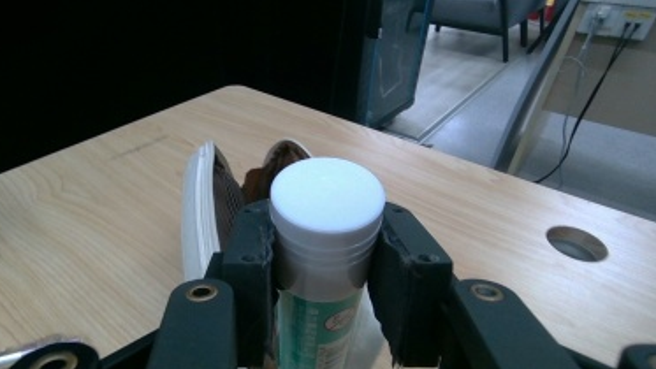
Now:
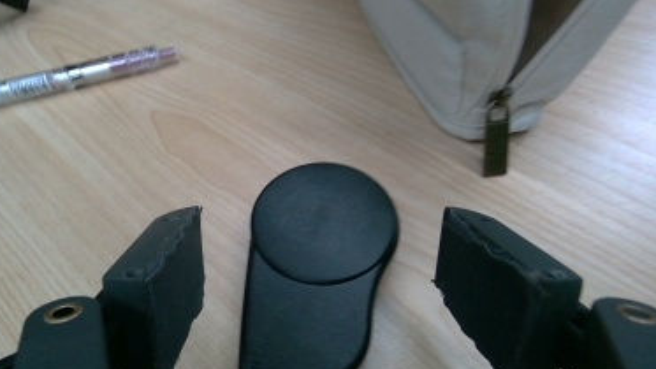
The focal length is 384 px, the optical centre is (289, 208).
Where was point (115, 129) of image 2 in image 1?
out of view
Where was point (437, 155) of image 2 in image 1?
out of view
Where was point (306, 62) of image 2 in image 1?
hidden
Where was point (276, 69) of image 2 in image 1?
hidden
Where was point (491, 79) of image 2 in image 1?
out of view
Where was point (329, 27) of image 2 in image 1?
hidden
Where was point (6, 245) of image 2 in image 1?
out of view
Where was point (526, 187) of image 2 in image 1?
out of view
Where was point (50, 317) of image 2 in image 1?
on the gripper
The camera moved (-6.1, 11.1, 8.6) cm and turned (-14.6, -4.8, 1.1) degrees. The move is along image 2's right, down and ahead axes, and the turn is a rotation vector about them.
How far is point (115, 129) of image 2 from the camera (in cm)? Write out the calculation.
Match in image 1: out of view, so can't triangulate
Depth by eye ≈ 18.7 cm
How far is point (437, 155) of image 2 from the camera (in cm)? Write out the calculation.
Match in image 1: out of view, so can't triangulate
Depth by eye ≈ 16.0 cm
